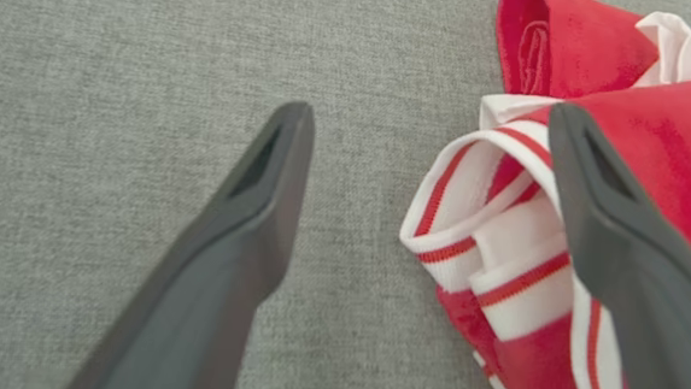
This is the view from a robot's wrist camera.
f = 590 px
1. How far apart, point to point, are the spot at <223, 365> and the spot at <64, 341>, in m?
0.082 metres
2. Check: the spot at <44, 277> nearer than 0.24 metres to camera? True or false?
true
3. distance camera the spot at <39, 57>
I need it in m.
0.162 metres
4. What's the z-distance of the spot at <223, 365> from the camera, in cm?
7.6 centimetres
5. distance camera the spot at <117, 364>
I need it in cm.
6.7 centimetres
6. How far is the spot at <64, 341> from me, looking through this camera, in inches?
5.6 inches
